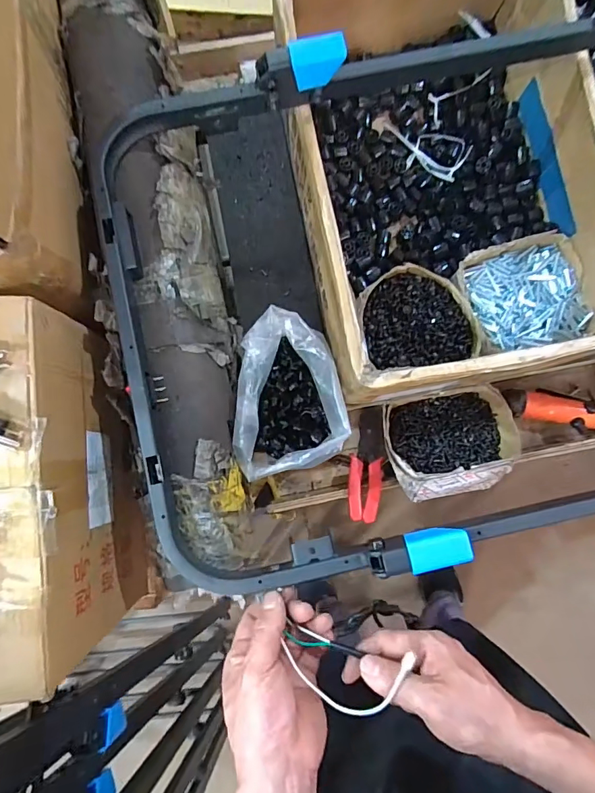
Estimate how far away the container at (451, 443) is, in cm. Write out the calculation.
Edge pixels: (388, 459), (519, 431)
Actual size ≈ 18.2 cm
Size in pixels = sqrt((519 - 388)^2 + (459 - 431)^2) = 134 px
Focal length ≈ 440 px
Distance = focal length * actual size / size in pixels = 440 * 18.2 / 134 = 59.8 cm
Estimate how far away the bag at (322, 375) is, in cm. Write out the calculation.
Edge pixels: (275, 305), (275, 475)
Actual size ≈ 20.8 cm
Size in pixels = 475 - 305 = 170 px
Distance = focal length * actual size / size in pixels = 440 * 20.8 / 170 = 53.8 cm
